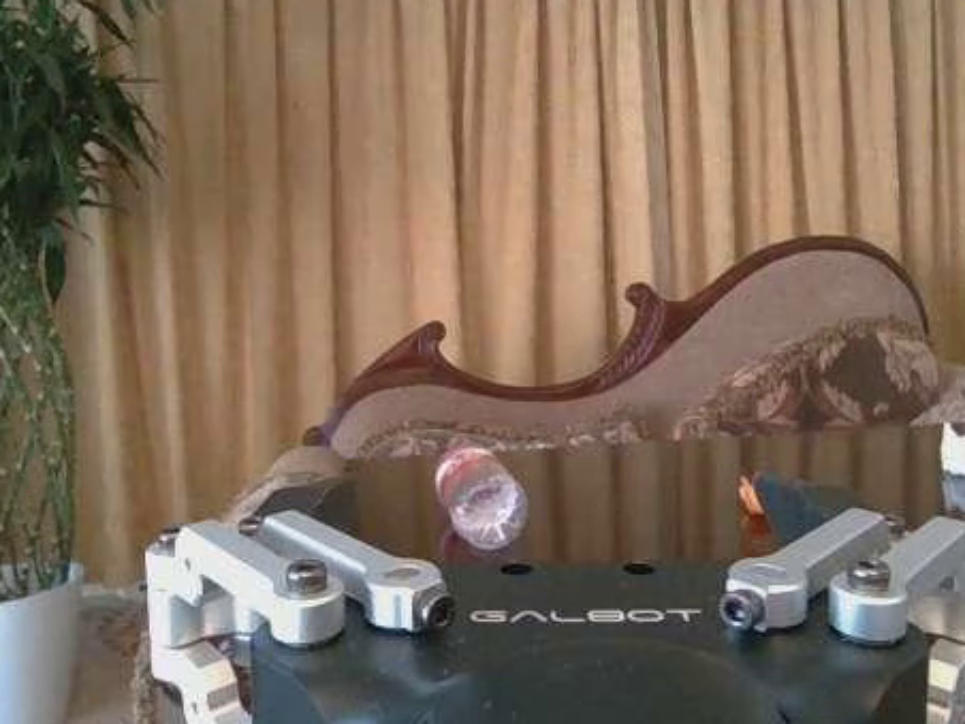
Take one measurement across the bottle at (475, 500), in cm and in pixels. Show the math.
Physical span ~ 6.2 cm
Edges: (451, 522), (507, 473)
Span in pixels = sqrt((507 - 451)**2 + (522 - 473)**2) = 74 px
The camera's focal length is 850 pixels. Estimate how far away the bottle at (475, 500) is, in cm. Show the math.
Depth = focal length * physical span / span in pixels = 850 * 6.2 / 74 = 71.2 cm
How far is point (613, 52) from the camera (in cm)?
277.6
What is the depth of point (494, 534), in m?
0.701
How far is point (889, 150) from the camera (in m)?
2.887
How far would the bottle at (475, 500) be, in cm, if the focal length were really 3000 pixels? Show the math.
Depth = focal length * physical span / span in pixels = 3000 * 6.2 / 74 = 251.4 cm
